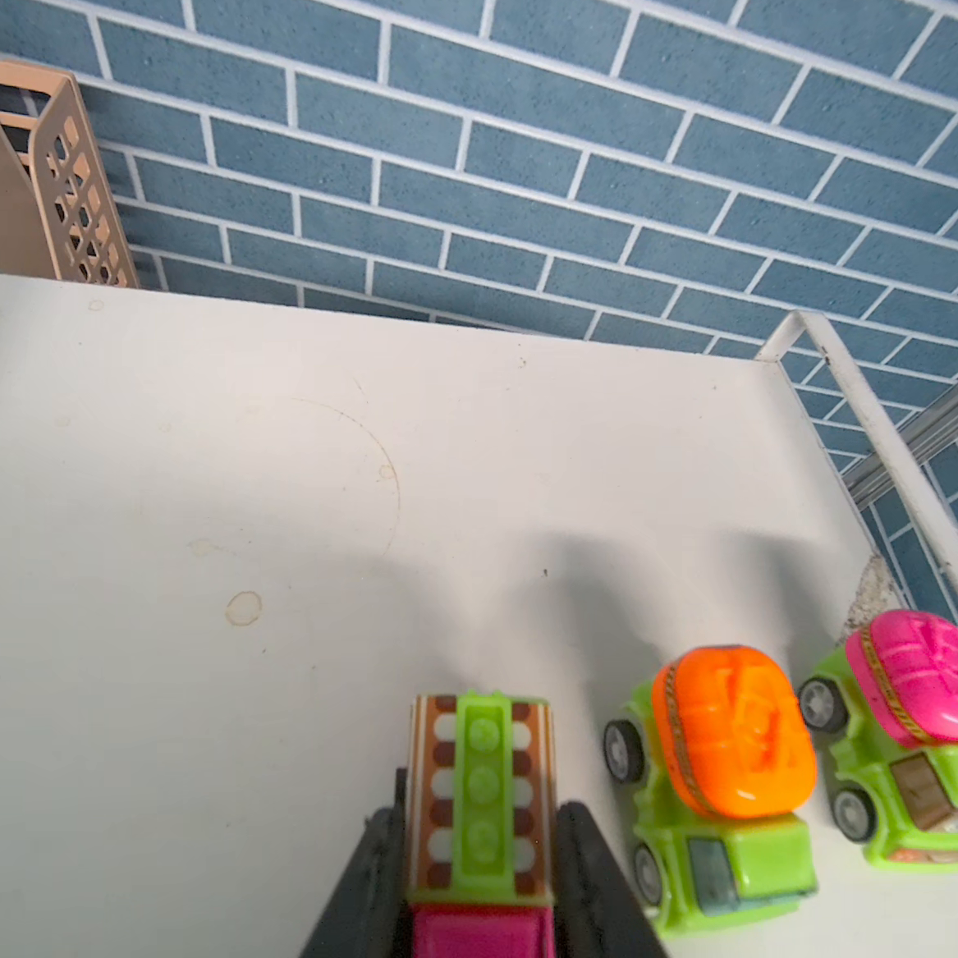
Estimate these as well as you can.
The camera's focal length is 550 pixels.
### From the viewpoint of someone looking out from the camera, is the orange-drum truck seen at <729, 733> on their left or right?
right

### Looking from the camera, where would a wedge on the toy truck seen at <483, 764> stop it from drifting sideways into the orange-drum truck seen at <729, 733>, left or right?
right

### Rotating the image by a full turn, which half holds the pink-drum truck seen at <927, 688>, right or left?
right

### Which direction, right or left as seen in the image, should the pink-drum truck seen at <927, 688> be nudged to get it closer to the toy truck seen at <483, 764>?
left

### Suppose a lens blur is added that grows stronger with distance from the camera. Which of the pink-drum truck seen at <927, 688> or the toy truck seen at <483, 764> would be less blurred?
the toy truck

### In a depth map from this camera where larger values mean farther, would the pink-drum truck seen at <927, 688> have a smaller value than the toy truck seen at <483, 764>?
no

